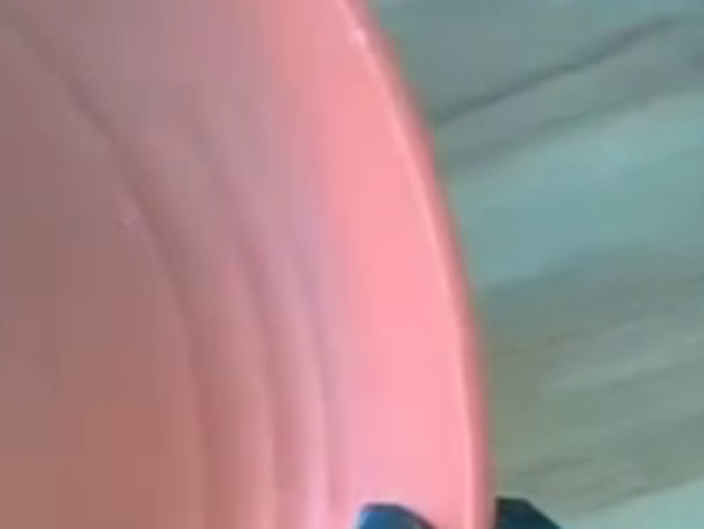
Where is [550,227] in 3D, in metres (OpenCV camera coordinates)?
(0.026, -0.005, 0.144)

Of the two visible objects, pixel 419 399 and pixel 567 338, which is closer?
pixel 419 399

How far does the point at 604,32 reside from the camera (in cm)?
14.5

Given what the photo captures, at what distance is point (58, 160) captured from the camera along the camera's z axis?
4.99 inches

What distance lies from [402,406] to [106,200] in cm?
4.3

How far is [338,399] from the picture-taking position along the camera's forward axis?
0.388 feet

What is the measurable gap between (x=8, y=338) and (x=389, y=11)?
6.1 cm

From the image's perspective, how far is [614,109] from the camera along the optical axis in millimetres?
145

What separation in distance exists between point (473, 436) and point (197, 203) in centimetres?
4.3

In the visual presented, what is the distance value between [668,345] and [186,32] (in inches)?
3.00

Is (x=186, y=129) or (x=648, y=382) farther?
(x=648, y=382)

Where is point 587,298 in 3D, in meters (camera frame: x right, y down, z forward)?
(0.031, 0.005, 0.146)

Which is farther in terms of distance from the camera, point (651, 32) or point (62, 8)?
point (651, 32)

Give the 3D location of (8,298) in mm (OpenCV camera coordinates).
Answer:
(-40, 4, 128)

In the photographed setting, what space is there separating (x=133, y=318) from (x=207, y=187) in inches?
0.72

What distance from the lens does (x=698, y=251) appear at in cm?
14.9

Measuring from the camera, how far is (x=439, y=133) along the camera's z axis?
141 millimetres

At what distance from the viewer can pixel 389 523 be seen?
0.096m

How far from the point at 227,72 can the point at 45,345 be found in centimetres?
3.9

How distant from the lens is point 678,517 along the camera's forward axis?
0.150 metres

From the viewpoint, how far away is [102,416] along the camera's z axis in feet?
0.423
